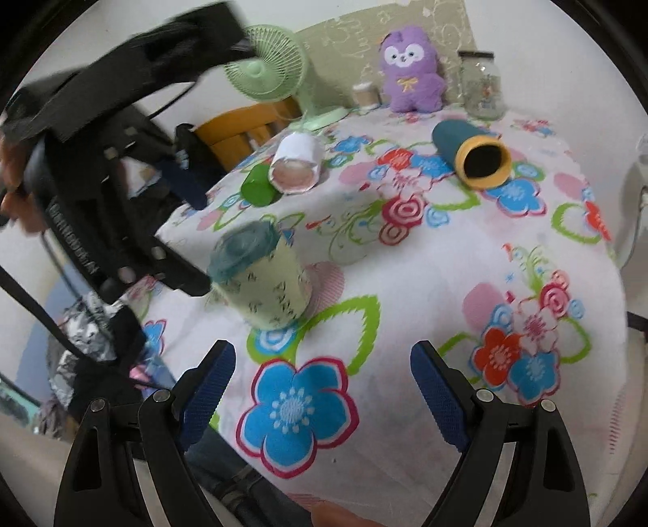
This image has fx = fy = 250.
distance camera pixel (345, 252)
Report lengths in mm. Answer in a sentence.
Measured from the camera, pixel (345, 252) is 240 mm away.
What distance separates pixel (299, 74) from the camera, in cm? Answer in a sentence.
The range from the camera to pixel (299, 74) is 43.8 cm.
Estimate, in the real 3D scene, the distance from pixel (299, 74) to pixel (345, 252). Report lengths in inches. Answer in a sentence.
As the crow flies, pixel (299, 74) to pixel (345, 252) is 19.4 in.
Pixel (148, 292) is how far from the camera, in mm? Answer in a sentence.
The distance from the camera to pixel (148, 292) is 347 mm.
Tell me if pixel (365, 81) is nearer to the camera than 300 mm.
no
